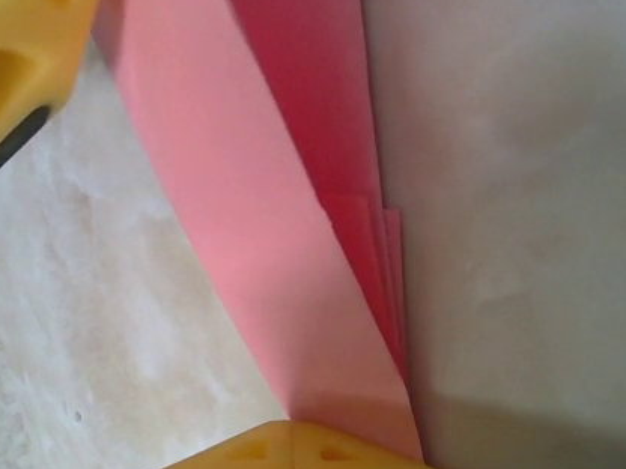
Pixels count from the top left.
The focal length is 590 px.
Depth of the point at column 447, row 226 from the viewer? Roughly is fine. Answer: 7 cm
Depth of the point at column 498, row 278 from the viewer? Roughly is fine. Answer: 7 cm
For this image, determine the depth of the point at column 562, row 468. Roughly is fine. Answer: 6 cm
